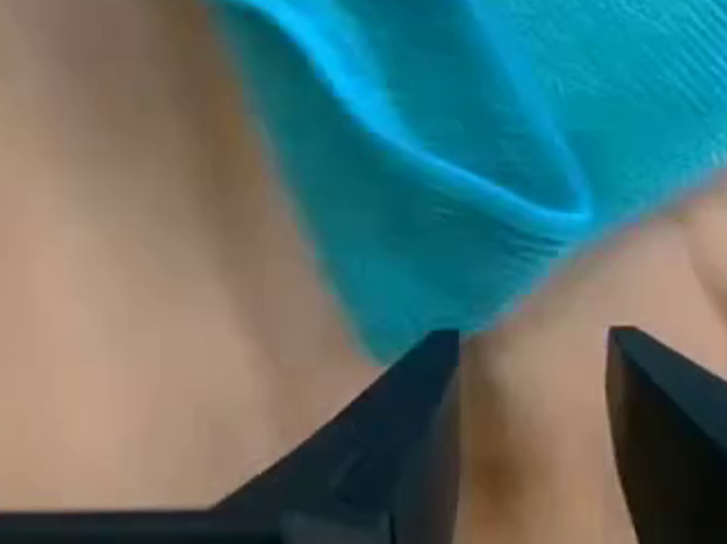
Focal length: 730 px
- sensor-to-spot at (568,504) distance: 11.7 cm
- the spot at (568,504) distance from the spot at (716,59): 8.1 cm
- the spot at (617,174) → the spot at (12,19) length: 13.7 cm
- range offset the spot at (205,14) behind the spot at (469,243): 3.7 cm
